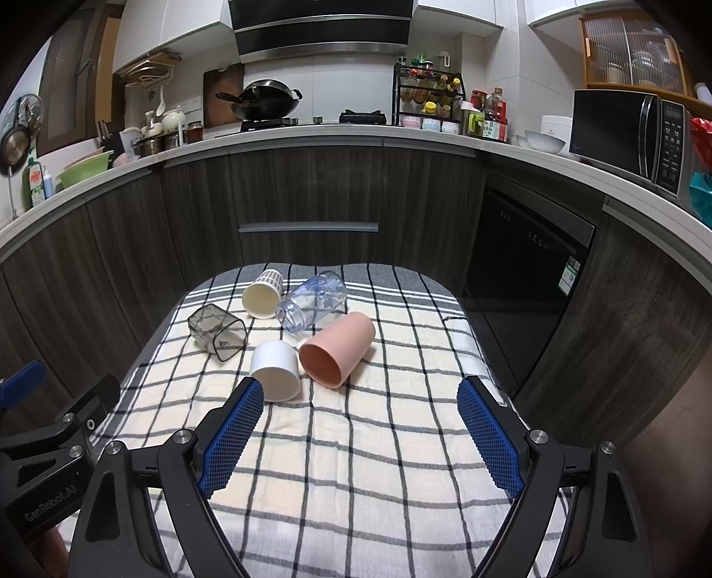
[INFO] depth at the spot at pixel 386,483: 10.3 inches
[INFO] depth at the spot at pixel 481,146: 32.7 inches
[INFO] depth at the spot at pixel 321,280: 18.7 inches
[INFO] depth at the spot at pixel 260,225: 42.3 inches
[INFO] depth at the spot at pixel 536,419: 23.1 inches
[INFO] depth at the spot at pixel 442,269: 46.4 inches
